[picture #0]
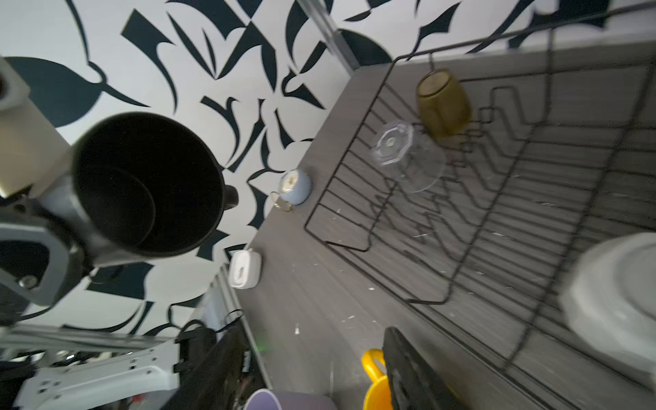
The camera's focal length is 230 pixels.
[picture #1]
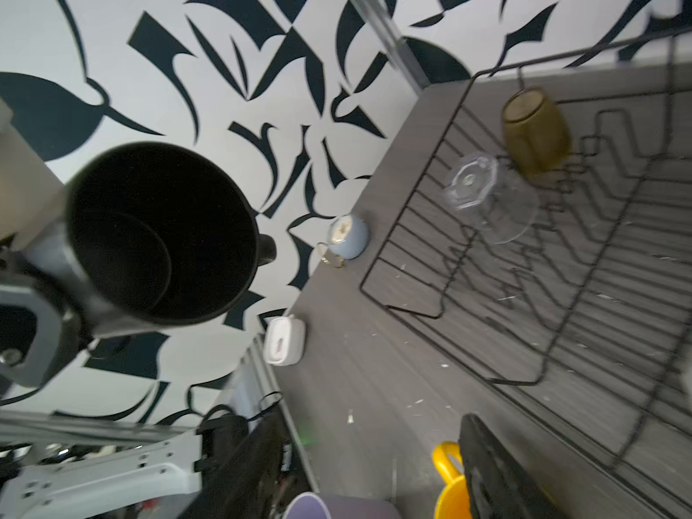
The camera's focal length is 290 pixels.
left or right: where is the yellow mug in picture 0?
right

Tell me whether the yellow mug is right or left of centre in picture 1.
right

